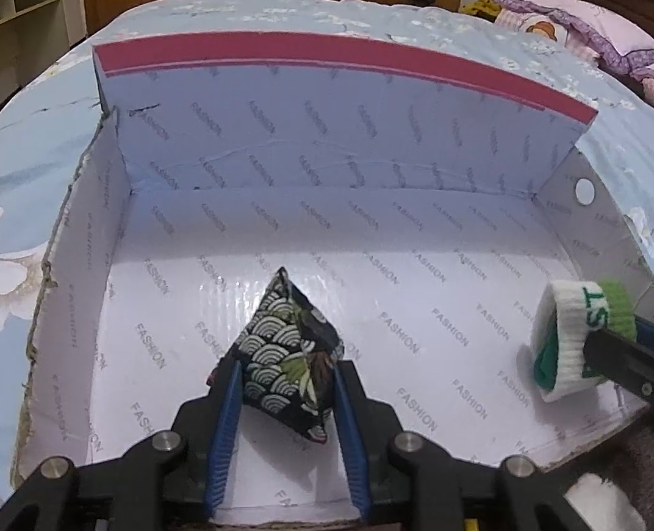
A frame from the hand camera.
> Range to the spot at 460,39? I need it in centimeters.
Close to 73.9 centimeters.
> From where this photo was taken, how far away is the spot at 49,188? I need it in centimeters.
I'd estimate 18.5 centimeters.
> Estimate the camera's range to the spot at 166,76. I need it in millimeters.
The camera is 137 millimeters from the spot at 166,76.
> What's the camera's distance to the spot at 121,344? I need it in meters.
Its depth is about 0.136 meters.
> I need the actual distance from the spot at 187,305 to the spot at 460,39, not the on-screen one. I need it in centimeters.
89.7 centimeters
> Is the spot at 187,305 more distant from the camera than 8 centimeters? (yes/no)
Yes
